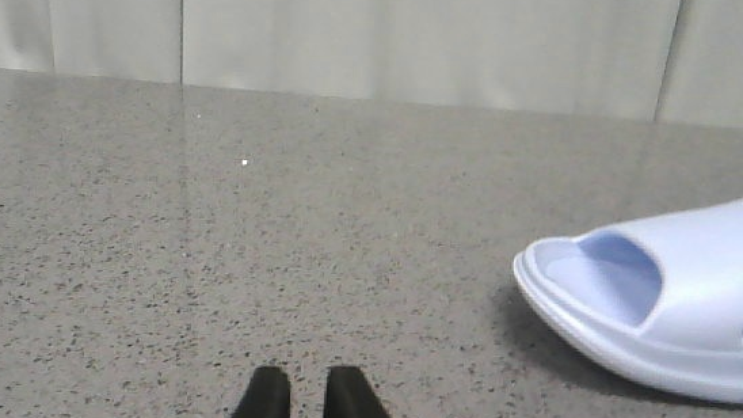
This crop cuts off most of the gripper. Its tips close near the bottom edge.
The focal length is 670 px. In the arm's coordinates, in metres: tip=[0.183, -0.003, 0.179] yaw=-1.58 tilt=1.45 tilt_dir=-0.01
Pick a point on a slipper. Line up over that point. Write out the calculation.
Slipper: pixel (641, 292)
Going straight down, the gripper lands: below the image
Error right in the image ≈ 0.141 m
Error up in the image ≈ 0.142 m
Image right, in the arm's axes = (cos(yaw), sin(yaw)) = (cos(-1.58), sin(-1.58)) = (-0.009, -1.000)
Image up, in the arm's axes = (-sin(yaw), cos(yaw)) = (1.000, -0.009)
Move = error right × image right + error up × image up = 0.141 × (-0.009, -1.000) + 0.142 × (1.000, -0.009) = (0.141, -0.142) m
New position = tip + move = (0.183, -0.003) + (0.141, -0.142) = (0.324, -0.145) m
Length of the move = √(0.141² + (-0.142)²) = 0.200 m
Lined up to begin with (within 0.02 m)? 0.200 ≥ 0.02, so no
